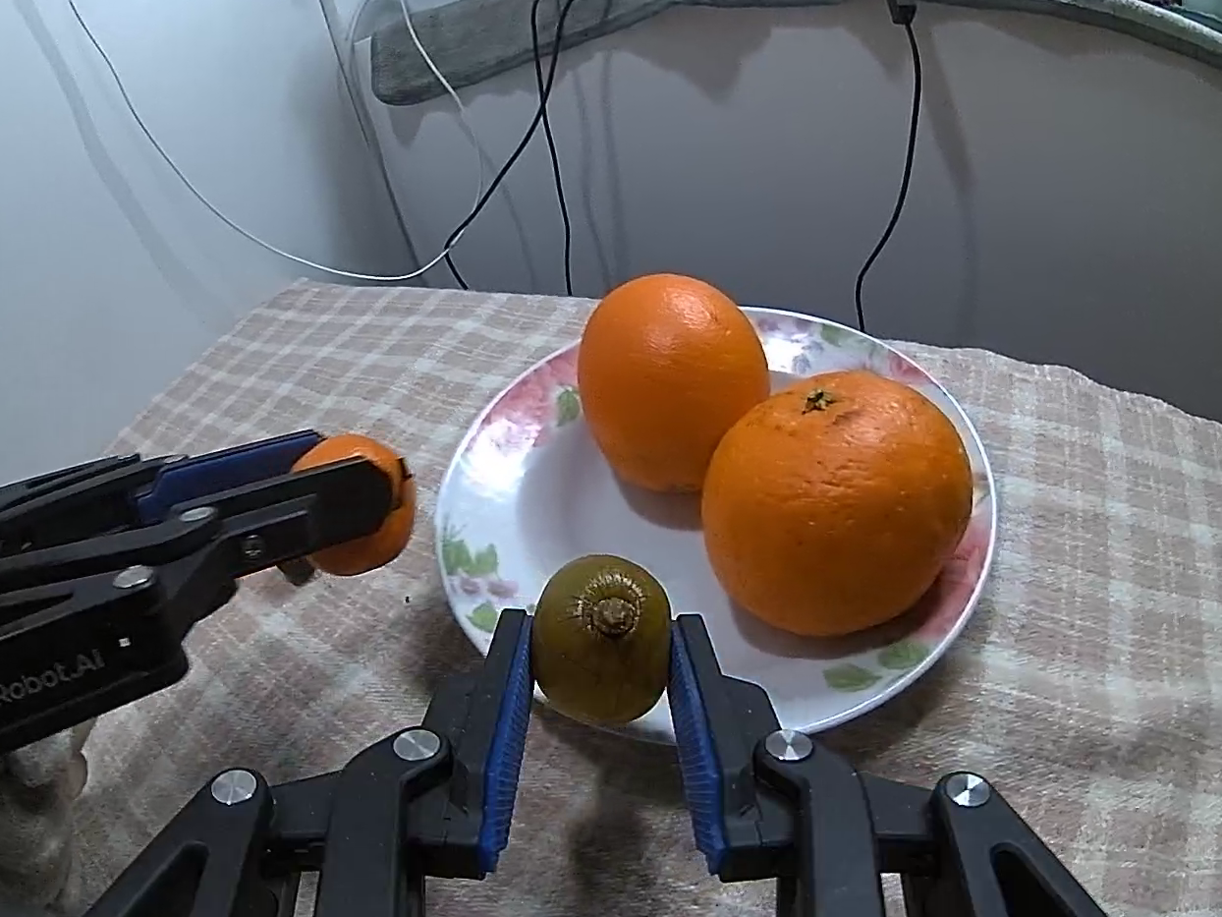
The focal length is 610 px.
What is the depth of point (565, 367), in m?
0.242
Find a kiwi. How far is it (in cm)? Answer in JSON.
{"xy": [602, 639], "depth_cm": 10.8}
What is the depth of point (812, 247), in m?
0.406
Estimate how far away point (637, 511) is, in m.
0.215
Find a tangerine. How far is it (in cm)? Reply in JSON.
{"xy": [373, 553], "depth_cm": 14.5}
